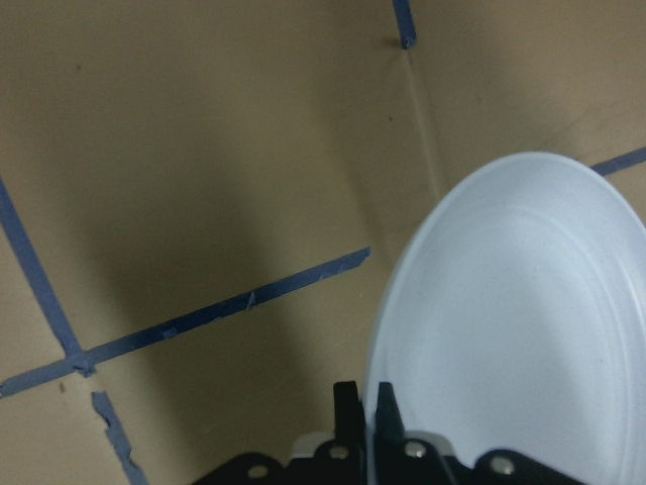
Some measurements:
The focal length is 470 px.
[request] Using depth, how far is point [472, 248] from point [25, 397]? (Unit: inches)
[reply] I'd say 10.4 in.
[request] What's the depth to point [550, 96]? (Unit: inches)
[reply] Close to 12.1 in.
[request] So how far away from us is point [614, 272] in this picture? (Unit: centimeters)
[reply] That's 22.0 cm.
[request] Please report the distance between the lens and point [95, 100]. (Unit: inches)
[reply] 9.8 in.
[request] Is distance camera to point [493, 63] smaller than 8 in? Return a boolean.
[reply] false
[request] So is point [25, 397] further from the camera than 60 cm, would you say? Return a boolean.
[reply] false
